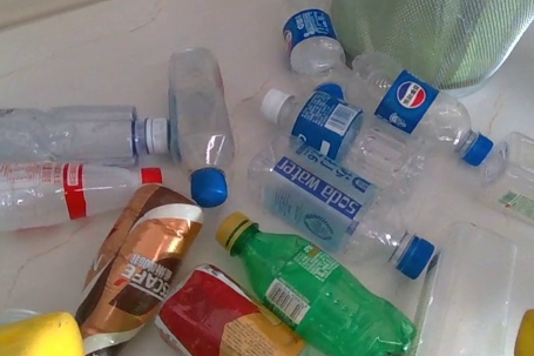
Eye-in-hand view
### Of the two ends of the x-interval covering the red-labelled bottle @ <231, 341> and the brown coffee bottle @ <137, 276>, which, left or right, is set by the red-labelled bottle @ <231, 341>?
right

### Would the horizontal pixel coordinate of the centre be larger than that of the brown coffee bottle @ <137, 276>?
yes

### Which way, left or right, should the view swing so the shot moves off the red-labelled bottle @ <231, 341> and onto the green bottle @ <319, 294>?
right

